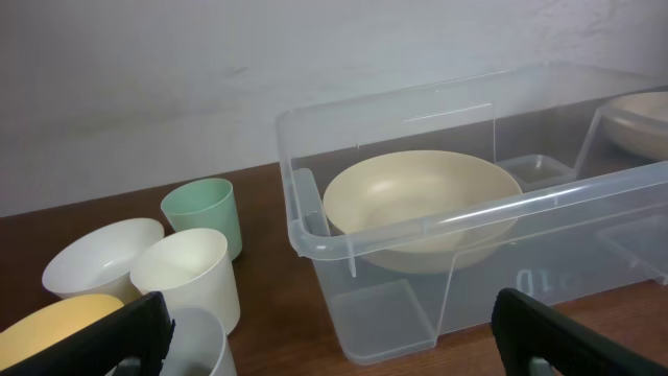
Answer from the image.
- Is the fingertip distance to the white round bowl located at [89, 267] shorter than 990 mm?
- yes
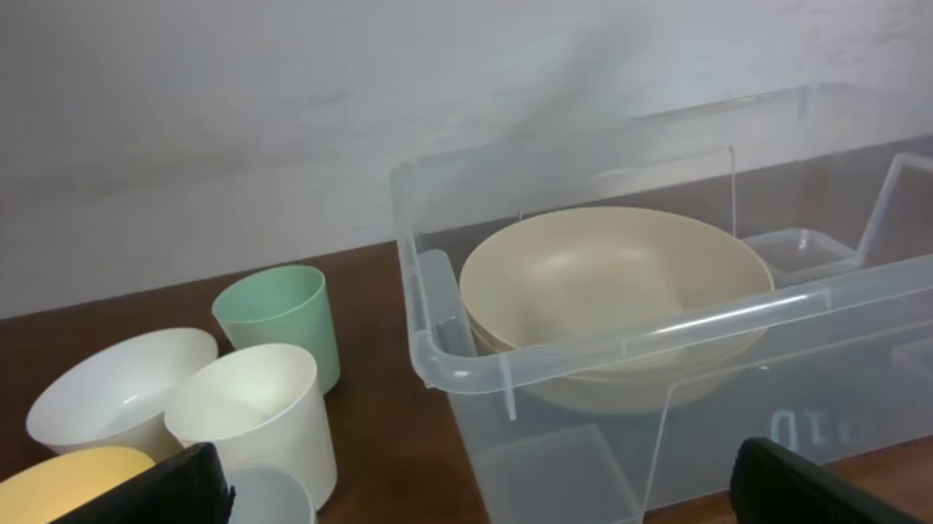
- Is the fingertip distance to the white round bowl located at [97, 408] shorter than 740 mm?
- yes
